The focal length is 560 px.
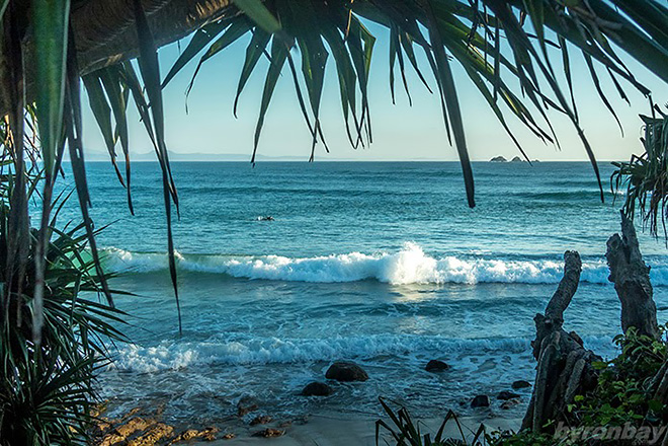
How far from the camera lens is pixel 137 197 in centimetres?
4034

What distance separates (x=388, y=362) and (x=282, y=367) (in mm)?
1712

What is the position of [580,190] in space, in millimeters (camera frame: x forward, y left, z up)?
(44969, -19685, 2627)

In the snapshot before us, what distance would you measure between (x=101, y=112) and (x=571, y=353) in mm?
2893

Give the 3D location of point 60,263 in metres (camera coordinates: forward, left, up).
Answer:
(3.59, 1.75, -0.25)

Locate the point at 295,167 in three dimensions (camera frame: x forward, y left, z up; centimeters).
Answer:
(7600, 526, 745)

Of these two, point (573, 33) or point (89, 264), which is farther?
point (89, 264)

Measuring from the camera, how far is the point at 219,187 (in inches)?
1907

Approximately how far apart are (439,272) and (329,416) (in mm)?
11033

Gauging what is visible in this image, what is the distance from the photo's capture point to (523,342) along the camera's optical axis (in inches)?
397

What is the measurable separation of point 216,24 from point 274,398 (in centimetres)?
684

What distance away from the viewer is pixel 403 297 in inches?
572

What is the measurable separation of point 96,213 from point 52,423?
33025 millimetres

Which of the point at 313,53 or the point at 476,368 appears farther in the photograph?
the point at 476,368

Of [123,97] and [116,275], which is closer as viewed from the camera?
[123,97]

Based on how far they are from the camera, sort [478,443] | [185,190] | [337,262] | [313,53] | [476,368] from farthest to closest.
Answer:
[185,190] → [337,262] → [476,368] → [478,443] → [313,53]

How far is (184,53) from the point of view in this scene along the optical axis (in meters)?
1.17

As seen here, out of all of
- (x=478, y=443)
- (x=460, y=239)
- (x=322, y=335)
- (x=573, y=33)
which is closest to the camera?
(x=573, y=33)

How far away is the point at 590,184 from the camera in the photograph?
161 ft

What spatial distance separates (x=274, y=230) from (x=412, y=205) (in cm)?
1300

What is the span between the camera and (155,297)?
47.9 ft

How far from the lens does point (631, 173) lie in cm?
515

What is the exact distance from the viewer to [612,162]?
5773mm
